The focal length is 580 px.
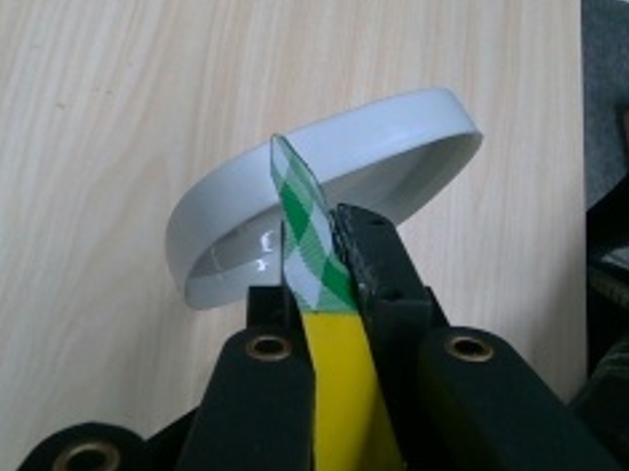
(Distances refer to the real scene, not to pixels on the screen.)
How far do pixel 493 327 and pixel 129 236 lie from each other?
0.620 ft

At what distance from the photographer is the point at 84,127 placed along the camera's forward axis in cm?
28.1

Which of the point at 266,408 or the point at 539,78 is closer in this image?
the point at 266,408

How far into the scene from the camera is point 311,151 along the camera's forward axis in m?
0.100

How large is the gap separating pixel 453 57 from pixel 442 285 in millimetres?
139

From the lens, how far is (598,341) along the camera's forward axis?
1.115 ft

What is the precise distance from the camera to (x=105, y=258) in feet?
0.875

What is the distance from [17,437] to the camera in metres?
0.238

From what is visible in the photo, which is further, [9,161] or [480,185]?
[480,185]

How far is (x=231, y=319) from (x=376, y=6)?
0.205 m

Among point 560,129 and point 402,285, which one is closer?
point 402,285

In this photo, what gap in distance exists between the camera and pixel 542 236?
0.329 meters

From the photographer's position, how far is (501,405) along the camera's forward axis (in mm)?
62

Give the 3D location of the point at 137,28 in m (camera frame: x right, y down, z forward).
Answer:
(-0.095, -0.111, 0.303)

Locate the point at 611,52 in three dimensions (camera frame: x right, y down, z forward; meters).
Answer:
(0.636, -0.395, 1.267)

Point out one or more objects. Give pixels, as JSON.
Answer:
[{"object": "white bowl", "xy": [410, 159]}]

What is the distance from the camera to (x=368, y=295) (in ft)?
0.277

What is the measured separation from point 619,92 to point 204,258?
133.2cm
